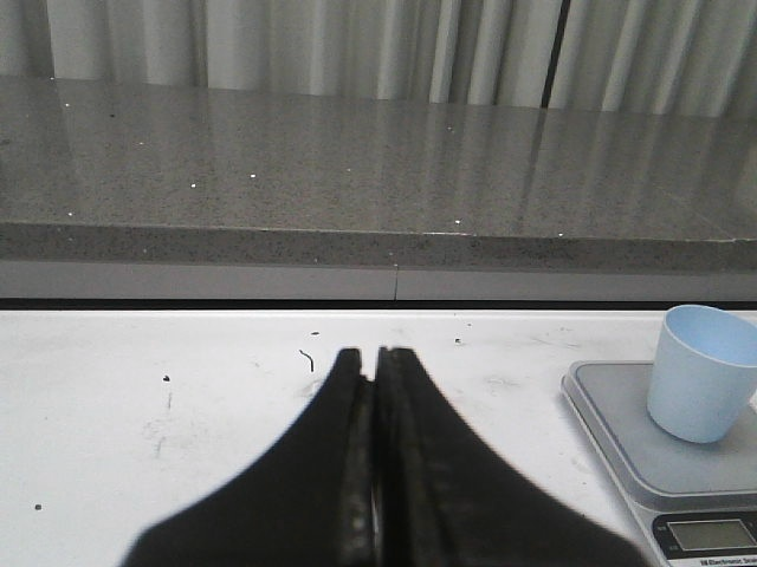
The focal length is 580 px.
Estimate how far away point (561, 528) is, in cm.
6.2
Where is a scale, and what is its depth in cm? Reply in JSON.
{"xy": [662, 455], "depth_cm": 42.4}
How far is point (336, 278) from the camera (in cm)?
61.1
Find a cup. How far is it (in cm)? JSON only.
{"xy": [700, 373], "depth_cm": 40.1}
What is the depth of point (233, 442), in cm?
45.2
